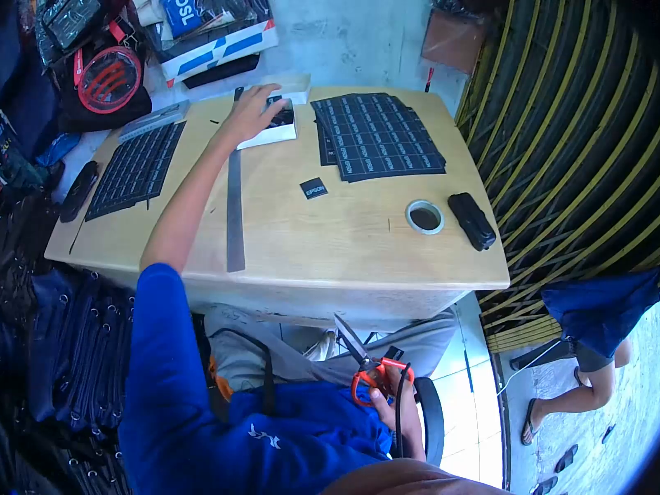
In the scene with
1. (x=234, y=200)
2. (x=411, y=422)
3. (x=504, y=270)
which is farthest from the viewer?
(x=234, y=200)

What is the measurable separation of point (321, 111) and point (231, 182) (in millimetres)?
279

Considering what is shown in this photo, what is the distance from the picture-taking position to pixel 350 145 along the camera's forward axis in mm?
480

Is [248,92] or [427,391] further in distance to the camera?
[427,391]

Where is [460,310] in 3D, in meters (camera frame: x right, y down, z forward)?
(0.617, 0.292, 1.057)

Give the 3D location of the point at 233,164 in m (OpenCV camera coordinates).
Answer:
(-0.196, -0.171, 0.476)

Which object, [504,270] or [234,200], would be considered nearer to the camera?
[504,270]

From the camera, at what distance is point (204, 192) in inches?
12.55

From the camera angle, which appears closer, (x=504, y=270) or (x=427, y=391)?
(x=504, y=270)

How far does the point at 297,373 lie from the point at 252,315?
348mm

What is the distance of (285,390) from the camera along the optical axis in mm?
452

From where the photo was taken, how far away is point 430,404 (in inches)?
16.99

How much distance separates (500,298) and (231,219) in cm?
103.7

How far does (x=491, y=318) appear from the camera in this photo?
0.957 m

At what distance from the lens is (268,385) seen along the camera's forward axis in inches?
18.23

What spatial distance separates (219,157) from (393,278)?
310mm

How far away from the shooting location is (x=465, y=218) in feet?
1.245

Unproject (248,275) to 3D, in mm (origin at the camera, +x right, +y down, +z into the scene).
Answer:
(-121, 42, 363)

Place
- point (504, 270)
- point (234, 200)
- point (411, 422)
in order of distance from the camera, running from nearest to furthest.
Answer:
point (411, 422), point (504, 270), point (234, 200)

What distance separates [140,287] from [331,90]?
0.836 m

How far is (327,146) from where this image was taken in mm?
485

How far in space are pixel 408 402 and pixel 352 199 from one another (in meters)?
0.342

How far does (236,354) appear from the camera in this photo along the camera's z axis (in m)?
0.549
